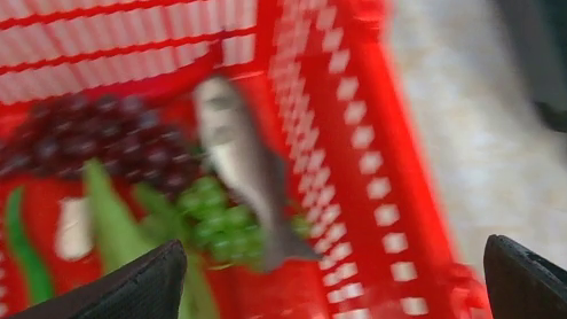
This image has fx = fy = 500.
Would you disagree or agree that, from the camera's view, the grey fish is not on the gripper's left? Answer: disagree
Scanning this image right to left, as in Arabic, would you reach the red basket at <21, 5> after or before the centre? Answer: after
